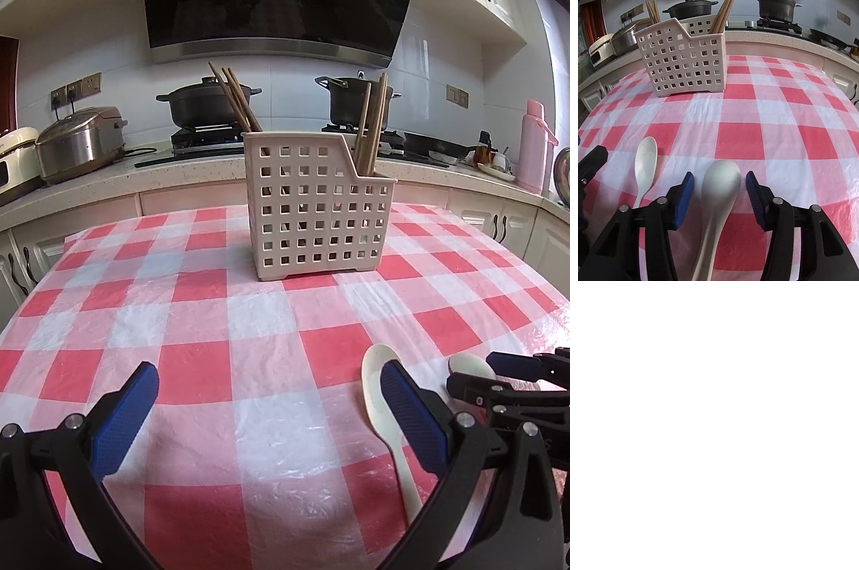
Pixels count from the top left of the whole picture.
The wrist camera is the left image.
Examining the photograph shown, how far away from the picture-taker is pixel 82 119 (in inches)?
18.77

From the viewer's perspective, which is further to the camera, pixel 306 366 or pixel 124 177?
pixel 124 177

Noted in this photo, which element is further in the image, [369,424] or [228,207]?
[228,207]

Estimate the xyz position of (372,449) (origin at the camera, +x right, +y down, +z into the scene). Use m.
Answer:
(0.053, 0.096, 0.133)

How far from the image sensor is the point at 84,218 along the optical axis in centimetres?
43.8

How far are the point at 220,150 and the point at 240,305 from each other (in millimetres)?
487

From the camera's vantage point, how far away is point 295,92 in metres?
0.87

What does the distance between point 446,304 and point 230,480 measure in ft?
0.83

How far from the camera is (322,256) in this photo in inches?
10.90

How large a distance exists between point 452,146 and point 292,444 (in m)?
1.19

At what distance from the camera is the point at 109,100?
702 mm

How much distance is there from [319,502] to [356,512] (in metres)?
0.02

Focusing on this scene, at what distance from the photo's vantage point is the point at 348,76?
2.806ft

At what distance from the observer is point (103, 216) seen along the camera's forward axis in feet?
1.48

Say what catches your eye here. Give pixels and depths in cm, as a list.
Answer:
- basket [315,211]: 24.7 cm

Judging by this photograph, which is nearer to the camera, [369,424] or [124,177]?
[369,424]

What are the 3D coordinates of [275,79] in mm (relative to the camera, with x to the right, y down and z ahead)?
(-22, -791, 826)

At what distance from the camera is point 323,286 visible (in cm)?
27.3
